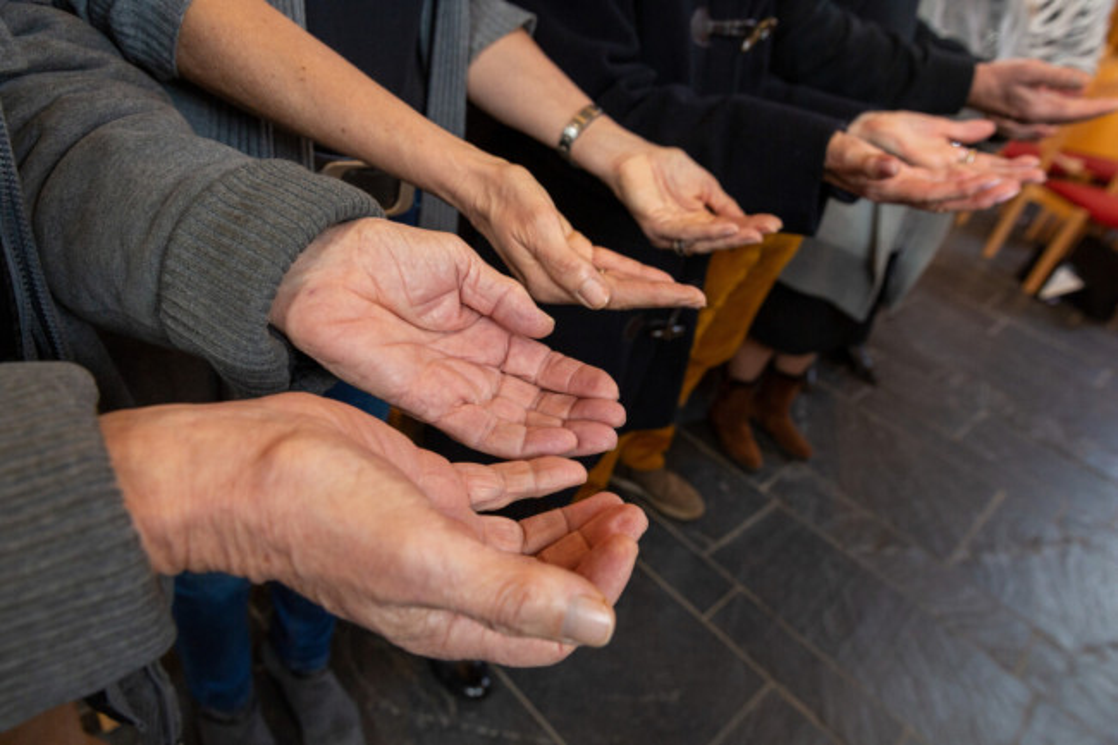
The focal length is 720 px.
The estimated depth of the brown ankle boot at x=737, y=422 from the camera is 1.7 meters.
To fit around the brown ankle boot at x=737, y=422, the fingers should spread 0.1 meters.
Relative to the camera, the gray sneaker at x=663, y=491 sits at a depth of 1.4 meters.
